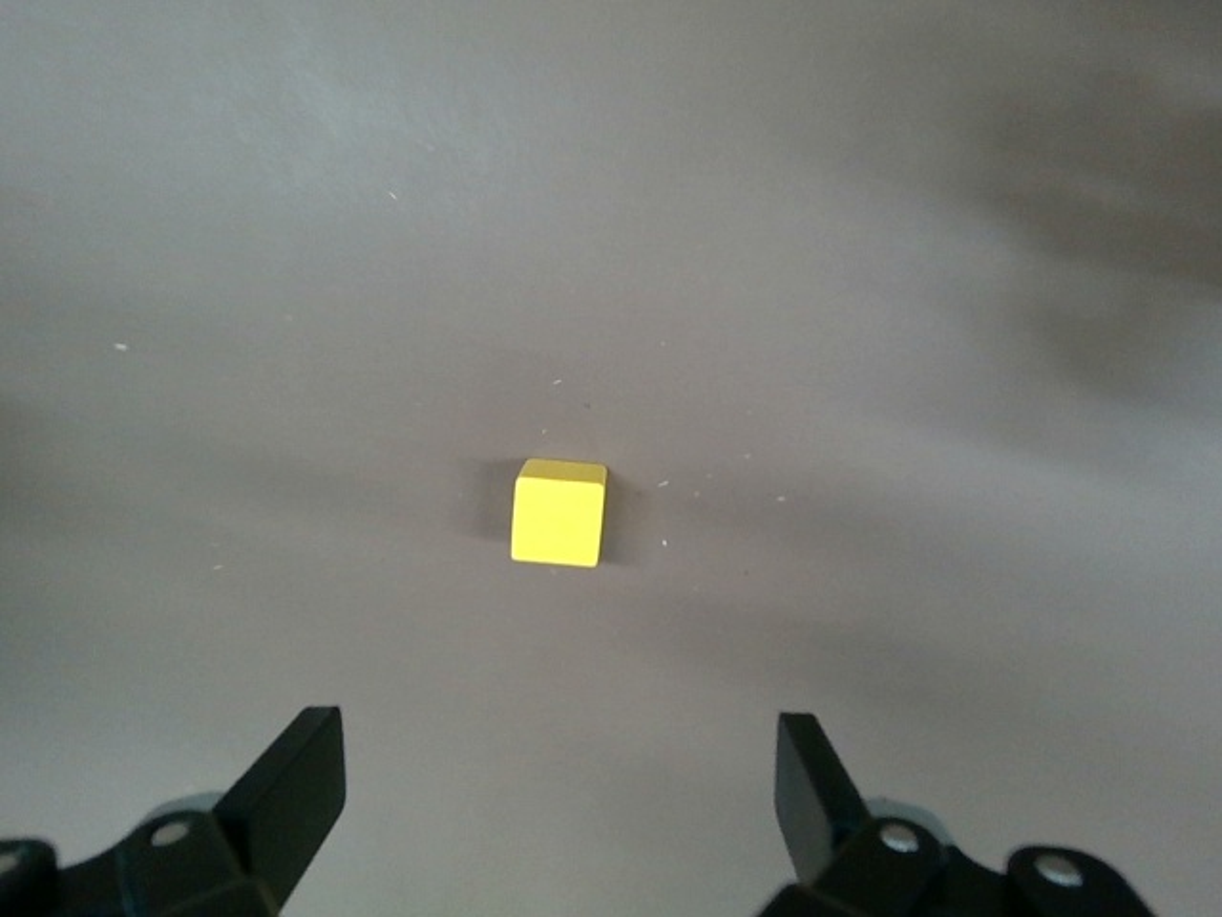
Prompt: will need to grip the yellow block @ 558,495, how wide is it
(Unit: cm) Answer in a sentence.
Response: The real-world width of the yellow block @ 558,495 is close to 4.9 cm.

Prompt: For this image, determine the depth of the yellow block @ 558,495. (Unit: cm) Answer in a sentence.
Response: Relative to the camera, the yellow block @ 558,495 sits at a depth of 41.0 cm.

